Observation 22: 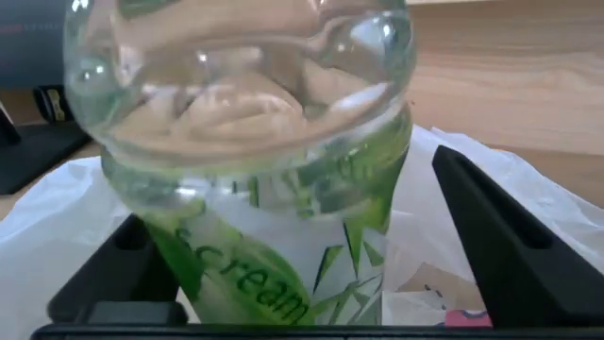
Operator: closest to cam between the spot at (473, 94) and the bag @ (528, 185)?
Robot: bag @ (528, 185)
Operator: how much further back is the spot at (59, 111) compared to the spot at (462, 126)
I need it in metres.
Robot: 0.153
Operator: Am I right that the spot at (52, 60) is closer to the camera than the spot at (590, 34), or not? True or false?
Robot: false
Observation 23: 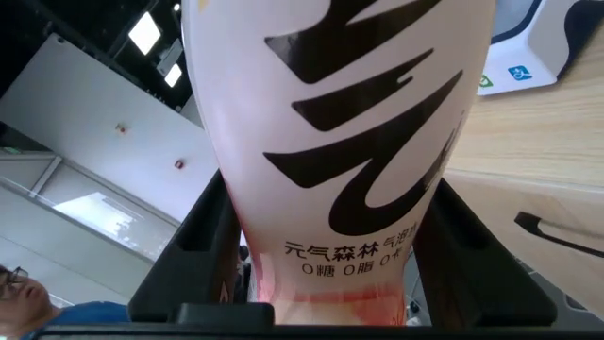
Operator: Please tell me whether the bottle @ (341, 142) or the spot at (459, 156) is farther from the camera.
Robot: spot at (459, 156)
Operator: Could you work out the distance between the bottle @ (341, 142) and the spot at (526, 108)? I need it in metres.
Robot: 0.338
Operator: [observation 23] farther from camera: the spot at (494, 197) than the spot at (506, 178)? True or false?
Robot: true
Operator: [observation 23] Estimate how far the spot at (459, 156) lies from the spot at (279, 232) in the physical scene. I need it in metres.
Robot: 0.345
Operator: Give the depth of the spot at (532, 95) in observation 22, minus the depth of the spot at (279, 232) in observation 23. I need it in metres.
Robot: 0.250
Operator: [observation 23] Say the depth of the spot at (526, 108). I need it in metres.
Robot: 0.312
